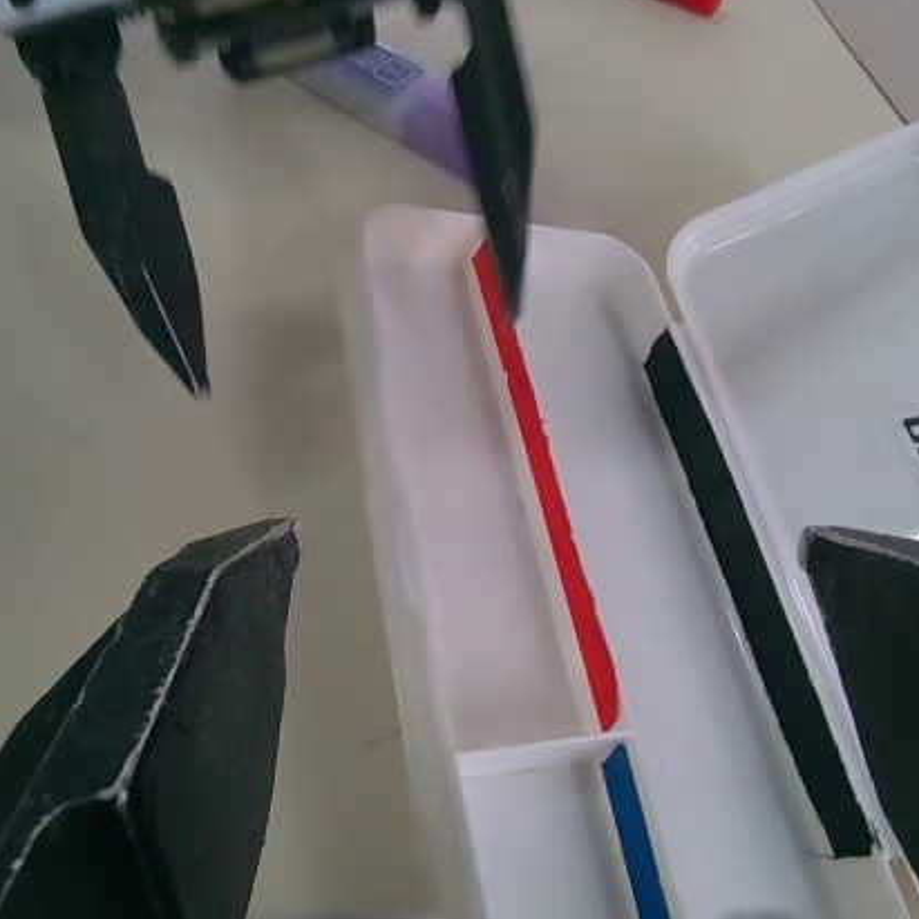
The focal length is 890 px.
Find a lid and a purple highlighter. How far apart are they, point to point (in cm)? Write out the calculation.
Lid: pixel (917, 374), depth ≈ 19.1 cm
Purple highlighter: pixel (376, 86), depth ≈ 27.6 cm
Offset in the image plane ≈ 16.2 cm
Depth offset = 27.6 − 19.1 = 8.5 cm
Total distance = √(offset in the image plane² + depth offset²) = √(16.2² + 8.5²) = 18.3 cm
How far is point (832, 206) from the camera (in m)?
0.213
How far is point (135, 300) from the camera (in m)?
0.181
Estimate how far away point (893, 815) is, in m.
0.085
